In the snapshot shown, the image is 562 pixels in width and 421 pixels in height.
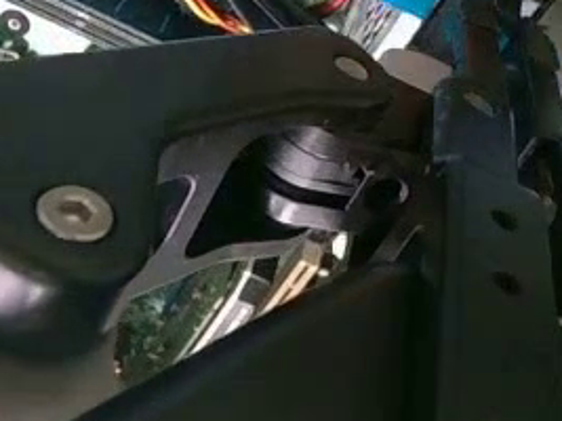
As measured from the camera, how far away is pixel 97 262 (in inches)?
2.86

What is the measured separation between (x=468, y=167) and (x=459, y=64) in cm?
3.4

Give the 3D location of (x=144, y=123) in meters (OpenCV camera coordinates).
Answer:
(-0.014, -0.009, 0.087)

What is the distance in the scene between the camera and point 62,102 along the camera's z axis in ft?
0.28

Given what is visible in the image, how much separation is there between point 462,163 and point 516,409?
0.115 feet

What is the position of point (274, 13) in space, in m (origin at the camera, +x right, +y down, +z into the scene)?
(-0.002, -0.060, 0.256)

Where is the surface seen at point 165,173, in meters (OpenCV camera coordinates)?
(-0.012, -0.004, 0.090)

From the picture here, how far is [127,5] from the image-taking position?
30.2cm

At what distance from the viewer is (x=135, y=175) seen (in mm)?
81

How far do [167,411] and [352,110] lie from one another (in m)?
0.05

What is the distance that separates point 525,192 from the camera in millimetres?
95

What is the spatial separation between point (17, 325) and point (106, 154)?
0.02m

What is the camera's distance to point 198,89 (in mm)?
95

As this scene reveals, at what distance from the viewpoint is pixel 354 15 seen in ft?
0.77

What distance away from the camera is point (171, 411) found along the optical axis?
0.07 meters

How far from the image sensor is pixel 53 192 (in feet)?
0.25

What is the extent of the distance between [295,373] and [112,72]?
0.126 ft
